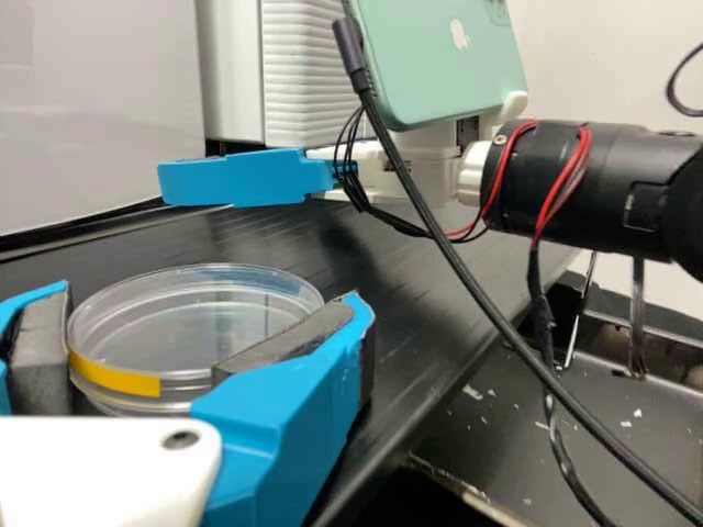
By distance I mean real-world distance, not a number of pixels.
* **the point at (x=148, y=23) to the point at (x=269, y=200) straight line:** 7 in.
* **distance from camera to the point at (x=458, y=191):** 10 in.
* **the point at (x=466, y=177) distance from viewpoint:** 10 in.
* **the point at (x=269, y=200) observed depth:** 12 in.
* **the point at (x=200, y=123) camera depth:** 18 in.
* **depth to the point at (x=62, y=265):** 11 in.
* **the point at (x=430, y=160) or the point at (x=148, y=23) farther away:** The point at (x=148, y=23).
